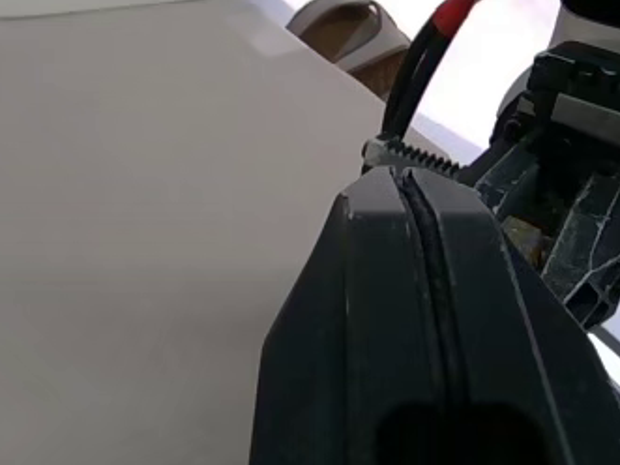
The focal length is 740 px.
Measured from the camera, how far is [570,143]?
0.178 metres

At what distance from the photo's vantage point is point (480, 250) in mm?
73

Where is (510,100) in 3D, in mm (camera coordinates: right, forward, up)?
(53, 192, 35)

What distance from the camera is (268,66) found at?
57.7 cm

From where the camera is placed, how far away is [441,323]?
66mm

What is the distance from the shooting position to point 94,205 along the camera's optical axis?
12.12 inches

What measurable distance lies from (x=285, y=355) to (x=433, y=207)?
0.024 meters

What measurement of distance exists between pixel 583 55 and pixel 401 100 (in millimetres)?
54

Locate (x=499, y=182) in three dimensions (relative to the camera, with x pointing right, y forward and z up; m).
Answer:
(0.043, 0.167, 0.011)

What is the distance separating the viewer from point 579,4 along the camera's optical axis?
0.183m

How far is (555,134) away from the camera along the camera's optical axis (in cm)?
18.1

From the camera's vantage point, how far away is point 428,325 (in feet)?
0.214

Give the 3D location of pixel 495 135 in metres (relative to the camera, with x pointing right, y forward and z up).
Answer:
(0.048, 0.190, 0.025)

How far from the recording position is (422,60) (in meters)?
0.208

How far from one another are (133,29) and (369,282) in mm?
445
